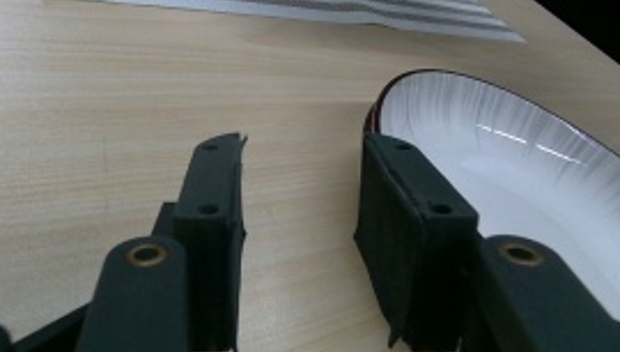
> distance camera the point at (138, 217)
[A] 258 mm
[B] 158 mm
B
> distance camera the point at (324, 327)
[A] 43 mm
[B] 163 mm
[C] 318 mm
[D] 84 mm
B
> distance camera the point at (145, 67)
[A] 33 mm
[B] 114 mm
[C] 212 mm
[D] 62 mm
C
> distance camera the point at (143, 176)
[A] 98 mm
[B] 170 mm
B
> distance camera the point at (1, 180)
[A] 143 mm
[B] 215 mm
[C] 96 mm
A
> distance camera the point at (70, 180)
[A] 155 mm
[B] 235 mm
A
